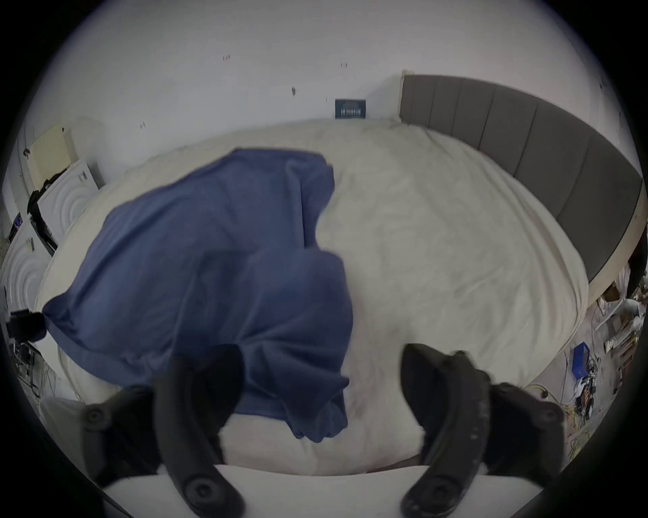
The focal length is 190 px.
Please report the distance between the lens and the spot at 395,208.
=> Close to 263 mm.
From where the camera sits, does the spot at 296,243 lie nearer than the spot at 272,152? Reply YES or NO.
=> YES
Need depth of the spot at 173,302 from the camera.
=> Somewhere near 173 mm.
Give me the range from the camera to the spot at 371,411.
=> It's 113 mm away.
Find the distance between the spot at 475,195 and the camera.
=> Its depth is about 285 mm.
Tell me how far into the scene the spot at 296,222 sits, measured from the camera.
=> Maybe 235 mm.
